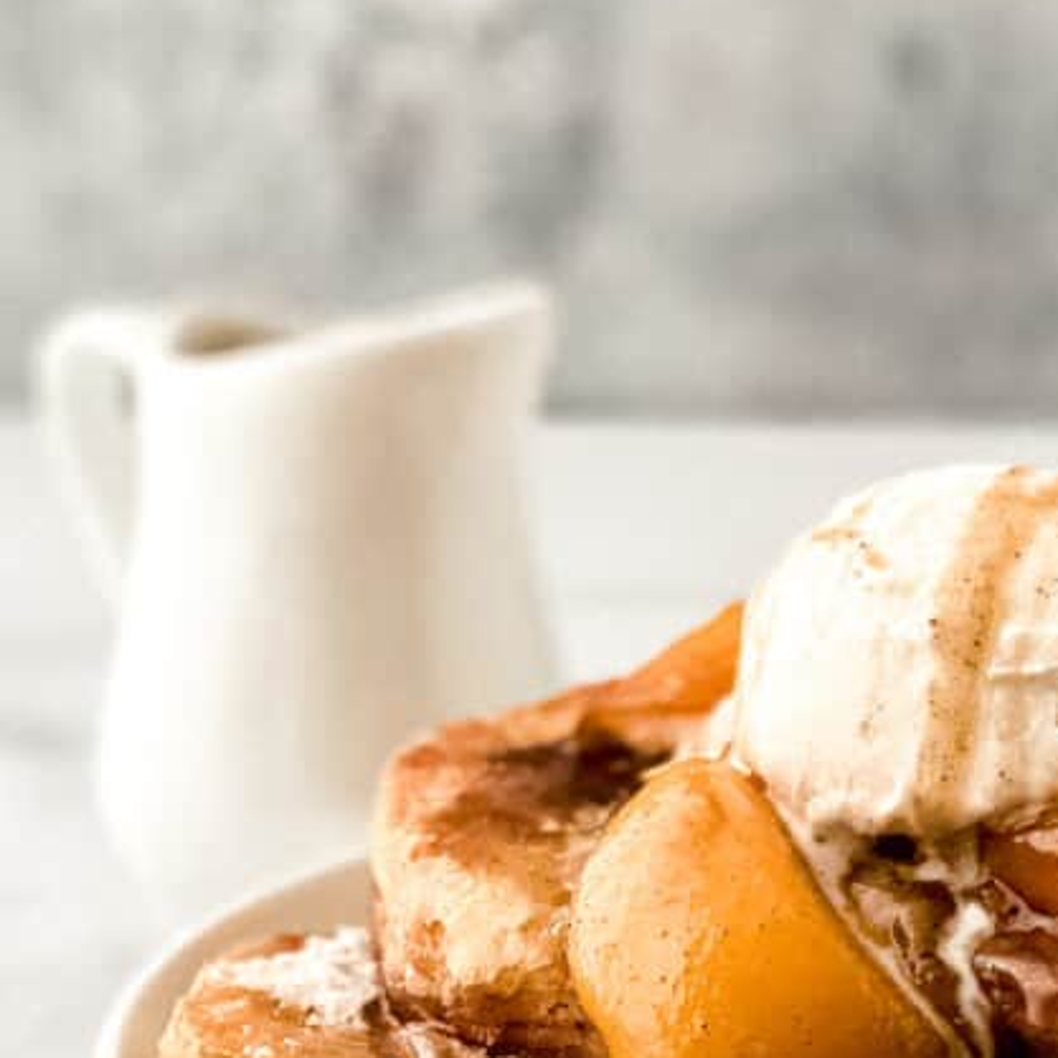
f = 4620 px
Let me know the depth of the dessert on plate. In inches, please. Roughly is fine. Number only.
22

To grasp the white ceramic pitcher, what opening width is needed (inches)? Roughly is fine. Number only.
3

How far away from the viewer does the scoop of vanilla ice cream sit (inches)? Roughly is fine. Number only.
22

Please tell me the depth of the white ceramic pitcher as seen from the camera. In inches, please. Roughly is fine. Number only.
29

